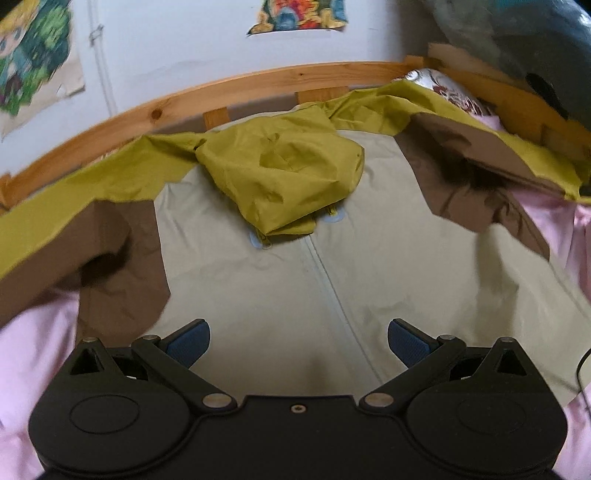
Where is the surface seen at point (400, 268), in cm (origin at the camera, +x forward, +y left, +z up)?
(28.1, -10.6, -1.5)

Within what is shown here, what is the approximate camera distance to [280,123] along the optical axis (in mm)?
405

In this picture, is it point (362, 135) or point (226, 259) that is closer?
point (226, 259)

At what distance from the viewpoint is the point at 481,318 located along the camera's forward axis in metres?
0.210

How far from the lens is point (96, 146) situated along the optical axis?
0.364 metres

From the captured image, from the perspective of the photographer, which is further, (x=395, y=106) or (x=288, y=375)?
(x=395, y=106)

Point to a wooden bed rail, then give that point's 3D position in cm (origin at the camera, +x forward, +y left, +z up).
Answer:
[229,88], at (41.3, 12.5, 29.2)

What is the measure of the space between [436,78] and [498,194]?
0.943 feet

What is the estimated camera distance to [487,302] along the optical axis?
0.215 metres

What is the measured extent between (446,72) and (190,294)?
2.242ft

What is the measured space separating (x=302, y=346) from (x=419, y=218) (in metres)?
0.208

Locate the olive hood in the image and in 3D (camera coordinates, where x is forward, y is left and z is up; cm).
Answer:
(280, 174), at (25.4, 1.9, 7.6)

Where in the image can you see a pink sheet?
[33,350]

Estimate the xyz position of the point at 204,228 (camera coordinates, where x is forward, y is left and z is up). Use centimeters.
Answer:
(33.4, 12.1, 3.2)

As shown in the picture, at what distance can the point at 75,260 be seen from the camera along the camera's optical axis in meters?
0.215

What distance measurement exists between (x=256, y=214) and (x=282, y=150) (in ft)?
0.265

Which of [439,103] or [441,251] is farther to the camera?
[439,103]

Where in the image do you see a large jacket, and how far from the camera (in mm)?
[258,295], 271 mm

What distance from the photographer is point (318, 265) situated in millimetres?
296

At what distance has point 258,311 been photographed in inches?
10.16

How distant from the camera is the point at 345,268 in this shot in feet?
0.950
